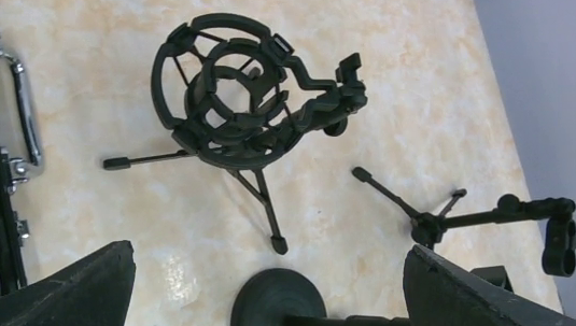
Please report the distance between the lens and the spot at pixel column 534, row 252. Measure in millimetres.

785

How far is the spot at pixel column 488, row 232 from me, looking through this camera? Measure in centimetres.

71.8

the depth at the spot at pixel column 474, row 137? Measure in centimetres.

75.2

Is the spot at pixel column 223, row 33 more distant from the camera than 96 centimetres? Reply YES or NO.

NO

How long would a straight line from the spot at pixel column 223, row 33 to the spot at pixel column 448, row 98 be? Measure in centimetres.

40.3

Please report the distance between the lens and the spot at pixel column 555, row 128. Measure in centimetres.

83.7

